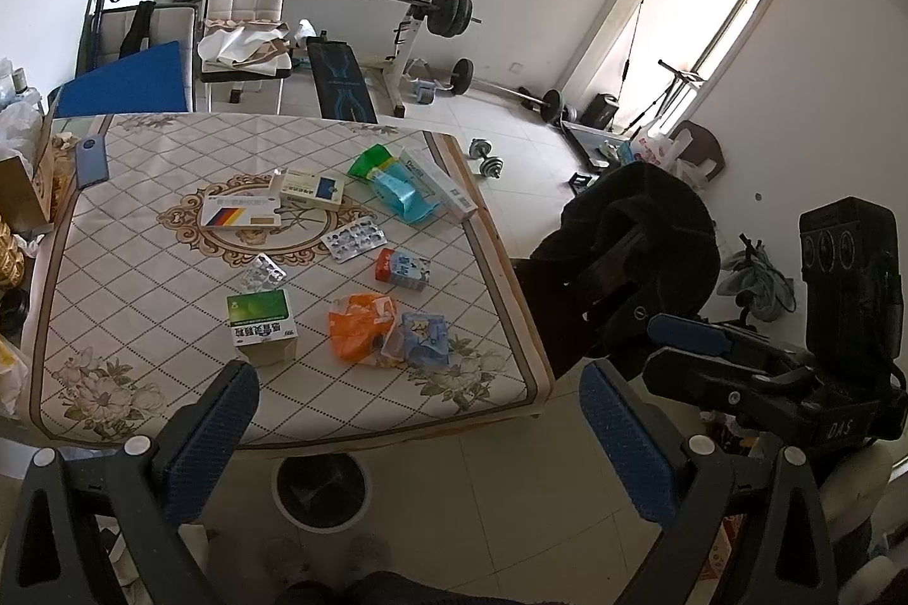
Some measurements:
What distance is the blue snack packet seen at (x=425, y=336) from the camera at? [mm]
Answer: 589mm
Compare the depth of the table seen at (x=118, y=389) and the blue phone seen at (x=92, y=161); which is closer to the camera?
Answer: the table
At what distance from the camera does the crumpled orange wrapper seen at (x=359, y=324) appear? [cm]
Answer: 55.7cm
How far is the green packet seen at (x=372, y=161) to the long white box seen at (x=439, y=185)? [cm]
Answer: 15.2cm
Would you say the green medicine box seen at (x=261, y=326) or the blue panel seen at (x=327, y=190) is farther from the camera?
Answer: the blue panel
